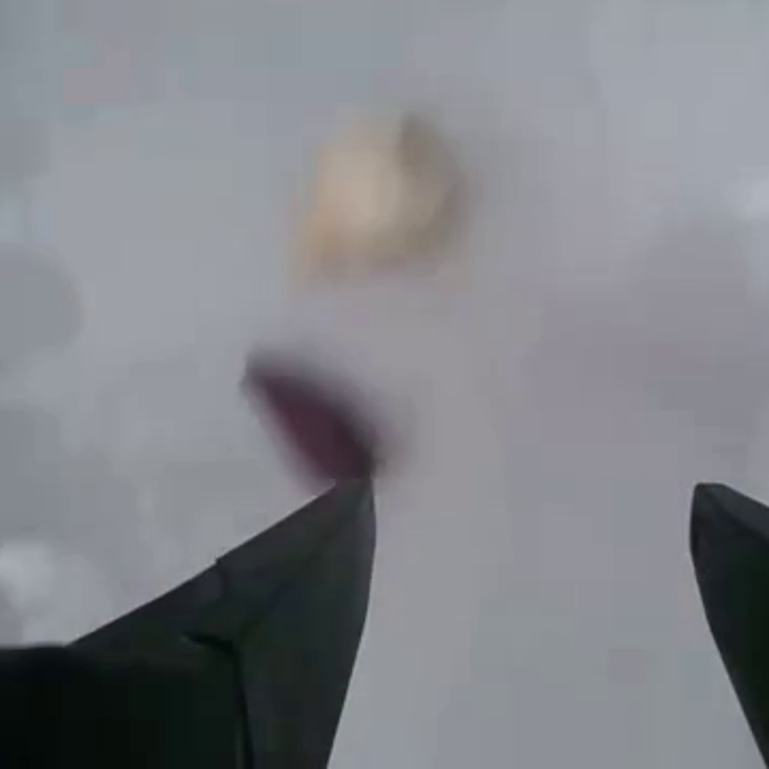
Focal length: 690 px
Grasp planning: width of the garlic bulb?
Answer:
54 mm
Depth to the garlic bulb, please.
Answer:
230 mm
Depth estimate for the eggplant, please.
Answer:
231 mm
